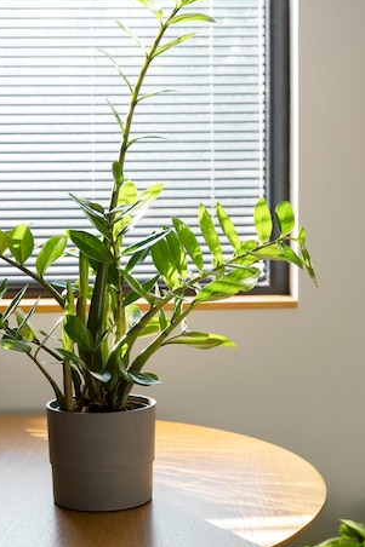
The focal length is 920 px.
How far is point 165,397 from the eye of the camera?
6.90ft

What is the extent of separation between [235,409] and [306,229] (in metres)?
0.45

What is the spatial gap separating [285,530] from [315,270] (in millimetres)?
961

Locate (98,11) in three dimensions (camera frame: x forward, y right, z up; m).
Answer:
(2.21, -0.20, 0.63)

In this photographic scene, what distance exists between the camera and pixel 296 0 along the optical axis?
2.11 meters

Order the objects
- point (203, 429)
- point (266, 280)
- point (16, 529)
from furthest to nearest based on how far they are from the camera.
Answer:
1. point (266, 280)
2. point (203, 429)
3. point (16, 529)

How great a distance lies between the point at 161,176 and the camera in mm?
2243

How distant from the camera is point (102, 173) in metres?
2.22

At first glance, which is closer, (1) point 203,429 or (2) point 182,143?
(1) point 203,429

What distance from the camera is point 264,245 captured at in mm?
1372

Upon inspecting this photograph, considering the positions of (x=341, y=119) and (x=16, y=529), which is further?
(x=341, y=119)

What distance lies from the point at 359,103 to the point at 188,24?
465mm

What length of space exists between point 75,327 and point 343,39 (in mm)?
1138

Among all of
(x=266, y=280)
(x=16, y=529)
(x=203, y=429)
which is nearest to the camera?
(x=16, y=529)

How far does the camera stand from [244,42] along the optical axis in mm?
2226

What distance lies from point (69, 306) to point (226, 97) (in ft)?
3.37

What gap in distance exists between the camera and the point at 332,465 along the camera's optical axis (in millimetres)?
2139

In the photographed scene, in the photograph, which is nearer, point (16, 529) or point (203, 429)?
point (16, 529)

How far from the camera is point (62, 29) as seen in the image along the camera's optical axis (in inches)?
86.6

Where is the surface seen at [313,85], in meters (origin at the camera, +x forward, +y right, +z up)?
(2.10, 0.30, 0.43)

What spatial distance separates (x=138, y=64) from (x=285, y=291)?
2.13 feet

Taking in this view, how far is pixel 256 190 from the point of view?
225cm

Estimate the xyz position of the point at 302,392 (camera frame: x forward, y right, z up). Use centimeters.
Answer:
(213, 28, -28)
